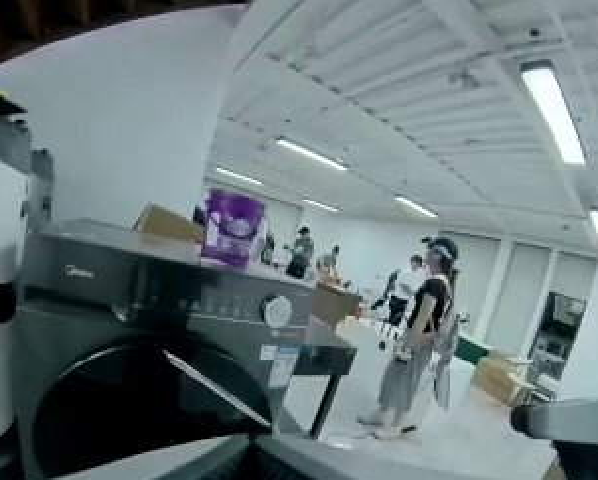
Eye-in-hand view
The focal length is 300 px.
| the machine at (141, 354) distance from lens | 0.43 m |
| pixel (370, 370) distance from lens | 2.93 m |
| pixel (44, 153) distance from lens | 1.11 m |
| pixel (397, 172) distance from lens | 4.81 m |
